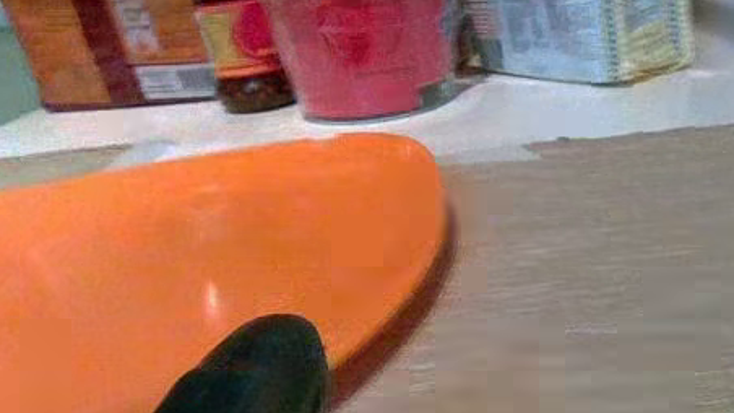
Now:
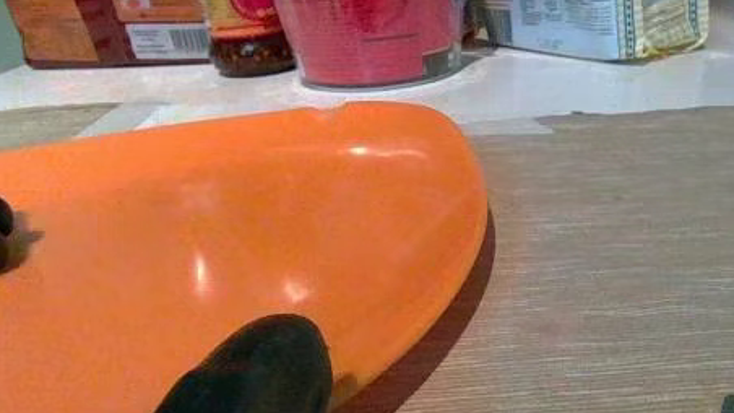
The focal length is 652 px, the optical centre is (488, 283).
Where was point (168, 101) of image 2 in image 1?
[176, 140]
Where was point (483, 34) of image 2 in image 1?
[476, 61]
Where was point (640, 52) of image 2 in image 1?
[625, 75]
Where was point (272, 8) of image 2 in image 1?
[273, 48]
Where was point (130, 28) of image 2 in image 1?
[140, 70]
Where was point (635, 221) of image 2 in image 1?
[615, 243]
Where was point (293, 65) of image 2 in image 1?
[293, 101]
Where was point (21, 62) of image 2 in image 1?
[38, 106]
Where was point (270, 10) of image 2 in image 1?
[271, 50]
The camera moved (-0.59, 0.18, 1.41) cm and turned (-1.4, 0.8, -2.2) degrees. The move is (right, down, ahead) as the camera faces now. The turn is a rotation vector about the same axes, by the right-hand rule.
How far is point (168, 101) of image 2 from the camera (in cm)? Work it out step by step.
Match in image 1: (176, 140)
Lens distortion: small
With the camera's turn undone = (176, 140) rotated by (1.4, -0.8, 2.2) degrees = (169, 110)
Disparity in y = 110 - 101 = 9 px, too small to triangulate
Depth ≈ 38.6 cm
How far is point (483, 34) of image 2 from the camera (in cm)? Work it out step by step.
Match in image 1: (476, 61)
Lens distortion: small
With the camera's turn undone = (476, 61) rotated by (1.4, -0.8, 2.2) degrees = (476, 43)
Disparity in y = 43 - 34 = 9 px, too small to triangulate
Depth ≈ 46.5 cm
